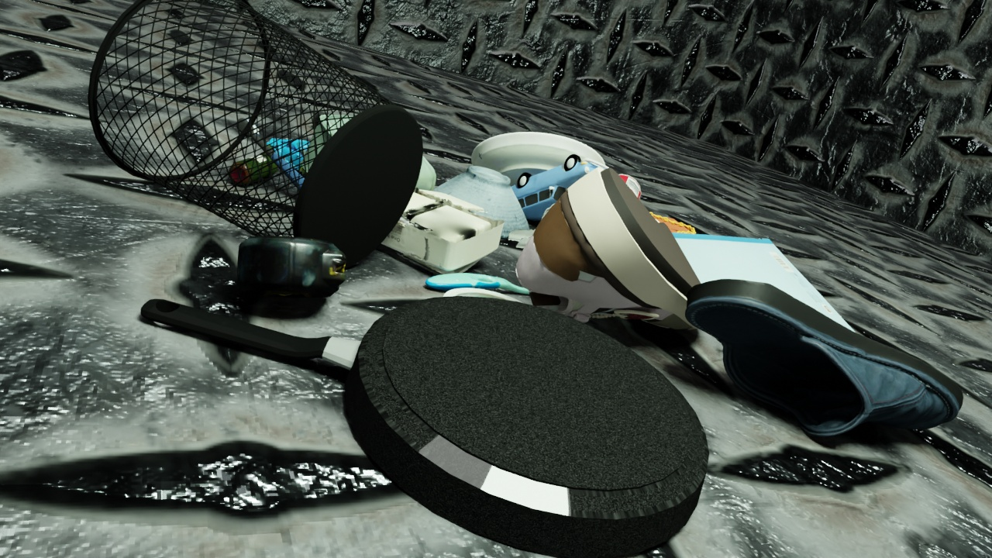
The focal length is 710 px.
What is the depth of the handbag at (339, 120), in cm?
78.7
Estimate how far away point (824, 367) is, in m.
0.538
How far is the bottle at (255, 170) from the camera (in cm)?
75.4
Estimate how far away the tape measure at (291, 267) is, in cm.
49.2
